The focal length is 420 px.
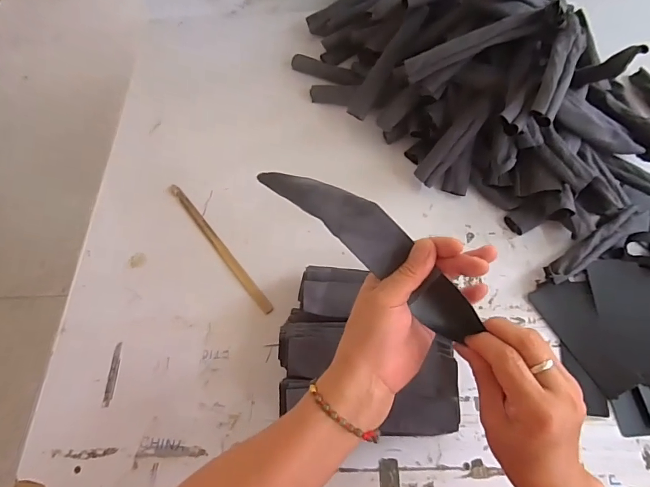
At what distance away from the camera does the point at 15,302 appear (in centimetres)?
158.5

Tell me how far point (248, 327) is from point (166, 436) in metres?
0.16

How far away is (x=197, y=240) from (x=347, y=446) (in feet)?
1.34

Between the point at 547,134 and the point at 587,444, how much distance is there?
0.39m

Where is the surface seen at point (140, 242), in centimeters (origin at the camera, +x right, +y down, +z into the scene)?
(-27.8, -0.2, 63.7)

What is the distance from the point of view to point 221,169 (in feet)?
2.29

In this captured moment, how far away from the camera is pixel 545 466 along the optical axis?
285mm

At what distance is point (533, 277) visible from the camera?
58.0 cm

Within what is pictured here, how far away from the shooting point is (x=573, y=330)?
1.747 feet

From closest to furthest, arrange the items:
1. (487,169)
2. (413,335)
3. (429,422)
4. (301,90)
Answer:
(413,335)
(429,422)
(487,169)
(301,90)

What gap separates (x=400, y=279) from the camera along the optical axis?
1.078 ft

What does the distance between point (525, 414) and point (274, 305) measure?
1.186ft

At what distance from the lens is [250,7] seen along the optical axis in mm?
875

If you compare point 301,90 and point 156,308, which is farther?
point 301,90

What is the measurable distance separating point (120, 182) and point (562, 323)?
676 mm

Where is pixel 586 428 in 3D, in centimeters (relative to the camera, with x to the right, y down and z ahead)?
(30.7, 21.7, 49.6)

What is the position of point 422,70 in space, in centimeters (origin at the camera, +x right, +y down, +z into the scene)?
(13.5, -24.1, 58.8)

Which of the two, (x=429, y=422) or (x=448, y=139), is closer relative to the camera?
(x=429, y=422)

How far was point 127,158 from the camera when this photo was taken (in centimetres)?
70.1

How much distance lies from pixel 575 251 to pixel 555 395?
0.35 meters

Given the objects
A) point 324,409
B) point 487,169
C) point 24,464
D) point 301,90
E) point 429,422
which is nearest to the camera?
point 324,409

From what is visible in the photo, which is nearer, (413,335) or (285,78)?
(413,335)

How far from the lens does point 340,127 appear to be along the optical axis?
698 mm
